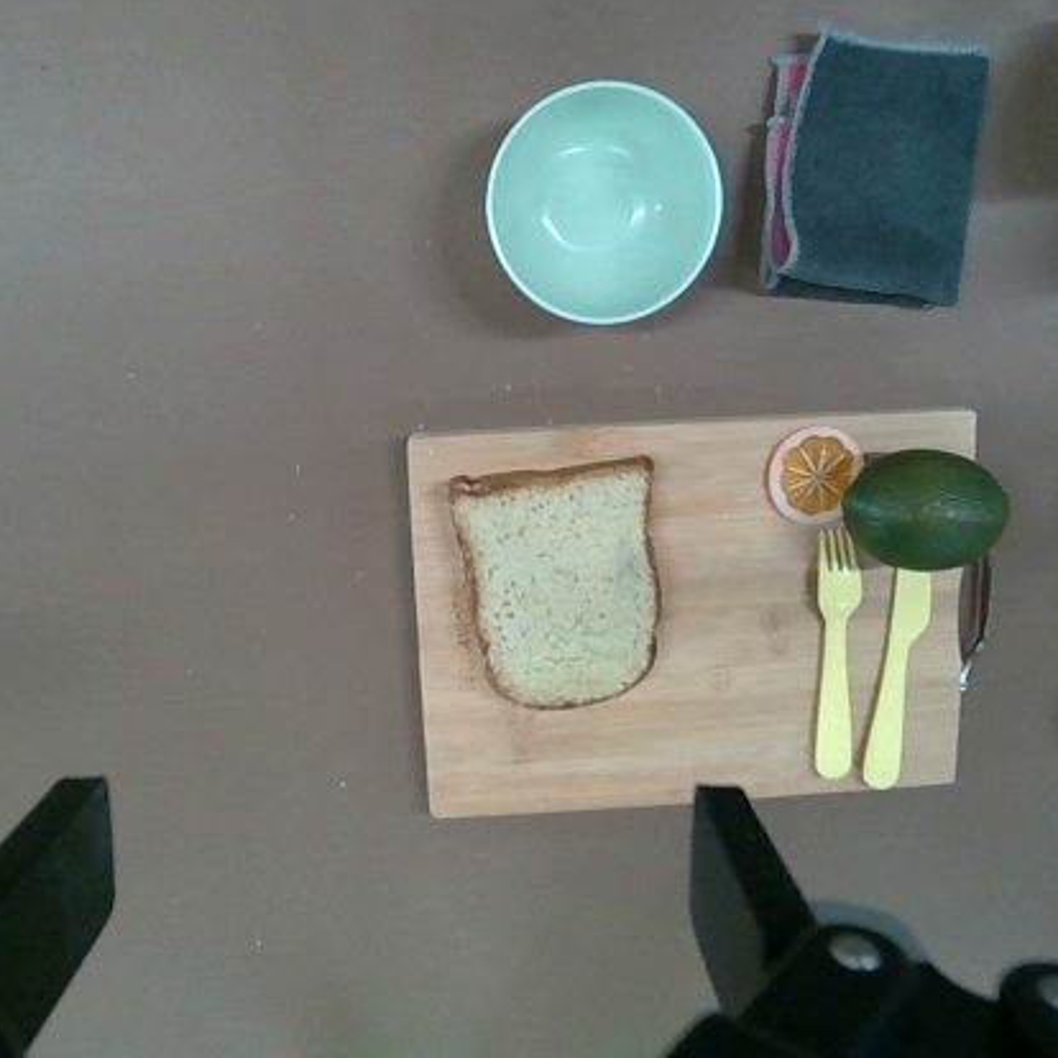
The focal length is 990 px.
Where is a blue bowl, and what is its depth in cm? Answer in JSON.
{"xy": [604, 187], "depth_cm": 53.7}
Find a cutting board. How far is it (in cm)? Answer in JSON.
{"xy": [721, 706], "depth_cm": 59.7}
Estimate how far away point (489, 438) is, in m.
0.563
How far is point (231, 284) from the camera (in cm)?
55.2
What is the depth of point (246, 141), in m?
0.538
